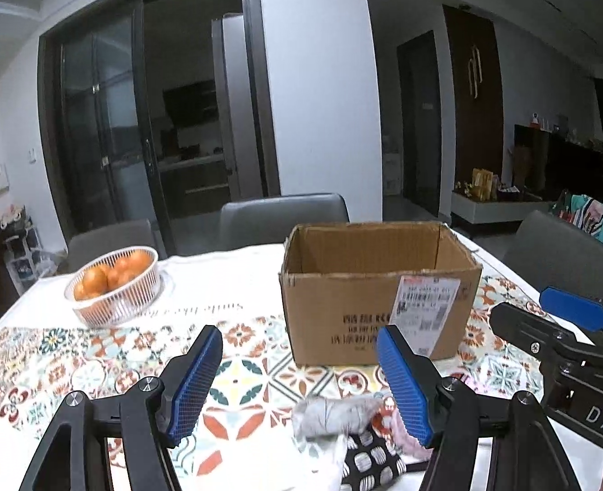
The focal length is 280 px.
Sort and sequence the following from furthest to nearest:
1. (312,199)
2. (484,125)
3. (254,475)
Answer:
(484,125) > (312,199) > (254,475)

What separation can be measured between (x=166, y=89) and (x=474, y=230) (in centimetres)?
390.2

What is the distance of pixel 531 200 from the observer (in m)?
2.08

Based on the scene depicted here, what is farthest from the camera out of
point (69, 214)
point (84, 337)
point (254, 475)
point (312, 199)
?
point (69, 214)

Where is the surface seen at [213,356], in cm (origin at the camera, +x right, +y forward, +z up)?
(-3.6, 10.2, -4.5)

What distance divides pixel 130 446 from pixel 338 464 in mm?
205

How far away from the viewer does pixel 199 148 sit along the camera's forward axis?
131.02 inches

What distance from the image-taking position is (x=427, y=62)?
2.32 meters

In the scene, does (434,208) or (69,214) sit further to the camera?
(434,208)

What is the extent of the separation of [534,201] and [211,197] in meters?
3.71

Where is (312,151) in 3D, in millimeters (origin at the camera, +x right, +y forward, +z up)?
(57, 1442, 506)

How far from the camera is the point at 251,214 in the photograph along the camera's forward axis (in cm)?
76.9

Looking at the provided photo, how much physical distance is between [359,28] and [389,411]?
166.9 cm

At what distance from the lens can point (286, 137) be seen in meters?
1.40

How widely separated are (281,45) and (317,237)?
4.236 feet

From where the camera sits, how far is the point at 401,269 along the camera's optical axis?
433mm

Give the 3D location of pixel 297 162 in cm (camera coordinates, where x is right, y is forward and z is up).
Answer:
(-2.0, 145.8, 45.1)

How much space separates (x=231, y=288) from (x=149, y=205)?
1352 mm

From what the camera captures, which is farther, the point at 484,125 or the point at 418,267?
the point at 484,125

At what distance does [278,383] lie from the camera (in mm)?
338

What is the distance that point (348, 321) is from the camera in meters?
0.31

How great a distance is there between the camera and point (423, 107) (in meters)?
2.70
